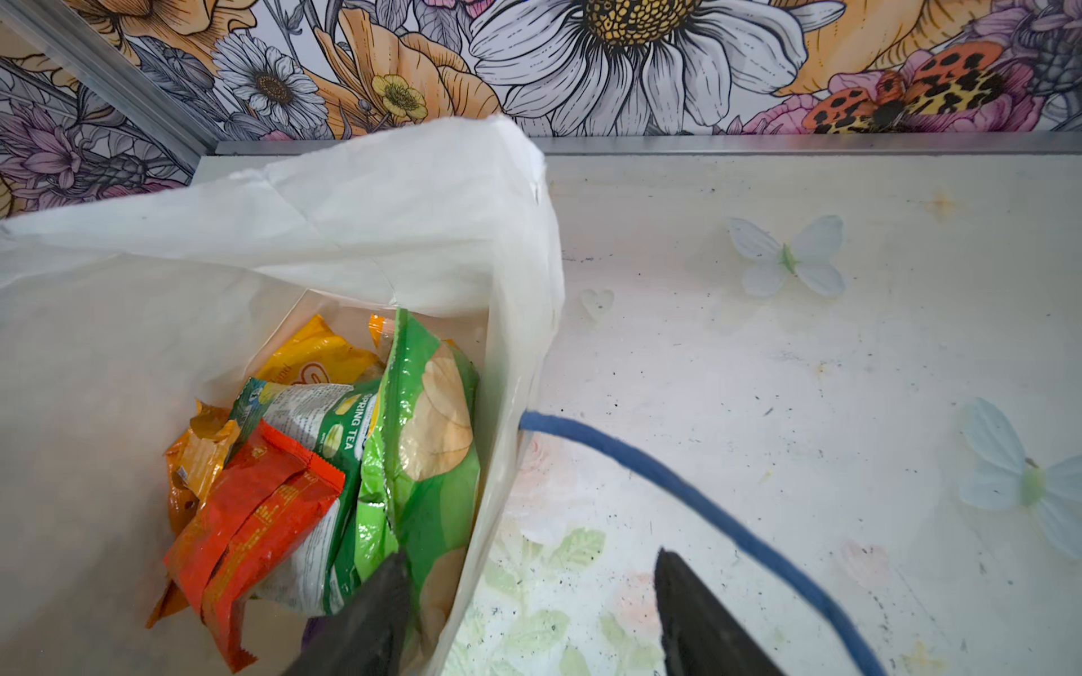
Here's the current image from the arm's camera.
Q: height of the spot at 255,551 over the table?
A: 19.1 centimeters
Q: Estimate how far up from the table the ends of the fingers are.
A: 26.3 centimeters
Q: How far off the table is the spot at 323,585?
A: 17.7 centimeters
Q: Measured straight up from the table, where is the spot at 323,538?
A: 17.7 centimeters
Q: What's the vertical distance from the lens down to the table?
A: 36.6 centimeters
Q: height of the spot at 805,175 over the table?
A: 0.0 centimeters
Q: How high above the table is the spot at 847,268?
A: 0.0 centimeters
